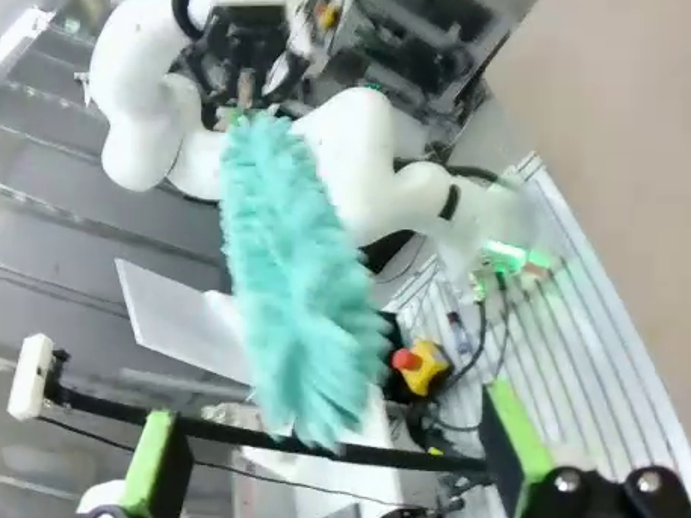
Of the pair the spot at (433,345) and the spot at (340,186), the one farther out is the spot at (433,345).
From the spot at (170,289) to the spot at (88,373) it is 78.1 inches.
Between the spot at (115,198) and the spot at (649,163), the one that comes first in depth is the spot at (649,163).
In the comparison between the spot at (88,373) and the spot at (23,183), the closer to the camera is the spot at (88,373).
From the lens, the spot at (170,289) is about 46.5 inches away.
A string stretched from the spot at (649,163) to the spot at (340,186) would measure 16.5 inches.
